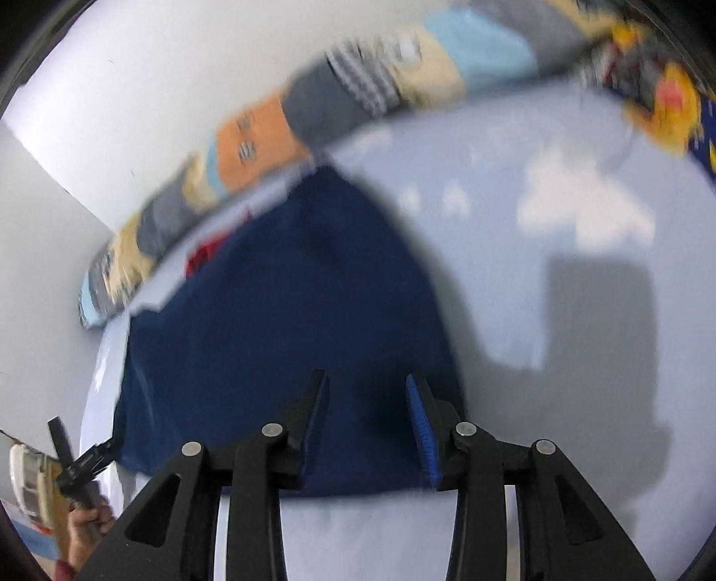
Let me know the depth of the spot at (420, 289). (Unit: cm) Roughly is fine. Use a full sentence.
The distance between the lens and the spot at (420, 289) is 17 cm.
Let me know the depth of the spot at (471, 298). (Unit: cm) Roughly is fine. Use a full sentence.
The distance between the lens and the spot at (471, 298) is 16 cm.
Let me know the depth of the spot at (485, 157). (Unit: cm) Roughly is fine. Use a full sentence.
The distance between the lens and the spot at (485, 157) is 22 cm.
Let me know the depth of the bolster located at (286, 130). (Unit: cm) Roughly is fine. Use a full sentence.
The distance between the lens and the bolster located at (286, 130) is 36 cm.
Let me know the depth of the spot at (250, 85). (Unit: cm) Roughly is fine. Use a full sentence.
The distance between the lens and the spot at (250, 85) is 62 cm.
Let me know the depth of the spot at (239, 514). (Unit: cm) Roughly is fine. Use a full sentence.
The distance between the lens and the spot at (239, 514) is 4 cm.
